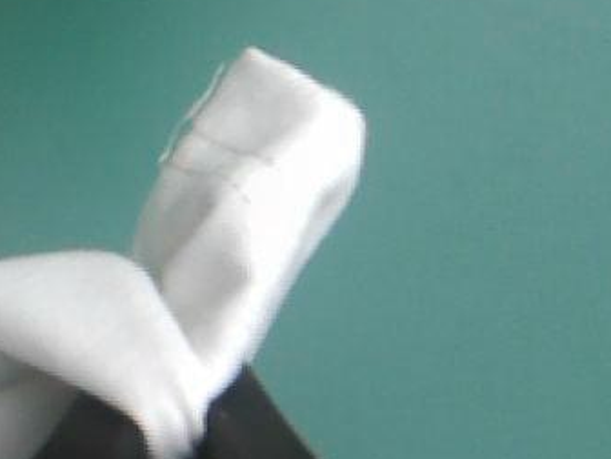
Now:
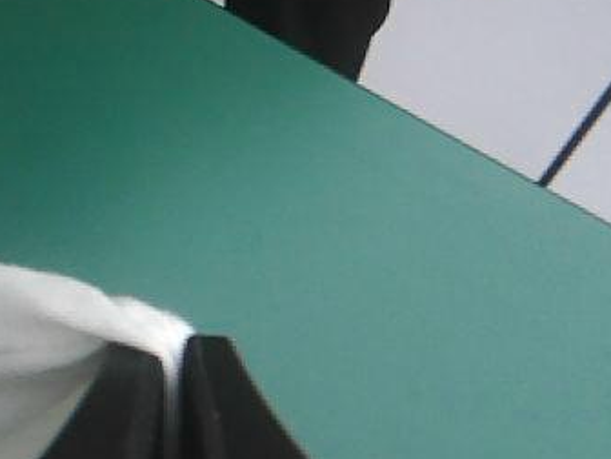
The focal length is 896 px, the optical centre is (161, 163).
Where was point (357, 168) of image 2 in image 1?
out of view
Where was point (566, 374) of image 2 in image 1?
[451, 139]
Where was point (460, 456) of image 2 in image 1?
[320, 289]
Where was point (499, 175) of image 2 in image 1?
out of view
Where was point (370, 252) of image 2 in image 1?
[154, 22]
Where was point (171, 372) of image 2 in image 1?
on the gripper
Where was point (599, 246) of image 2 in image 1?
out of view
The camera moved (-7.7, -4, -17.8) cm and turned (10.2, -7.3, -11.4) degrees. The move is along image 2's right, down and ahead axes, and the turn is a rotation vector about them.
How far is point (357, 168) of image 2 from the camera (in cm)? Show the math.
Match in image 1: out of view, so can't triangulate
Depth: about 56.6 cm
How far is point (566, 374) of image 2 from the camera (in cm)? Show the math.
Match in image 1: (451, 139)
Lens distortion: small
With the camera's turn undone = (451, 139) rotated by (-10.2, 7.3, 11.4) degrees = (572, 376)
Parallax in x = 572 - 566 = 6 px, too small to triangulate
Depth: about 51.3 cm
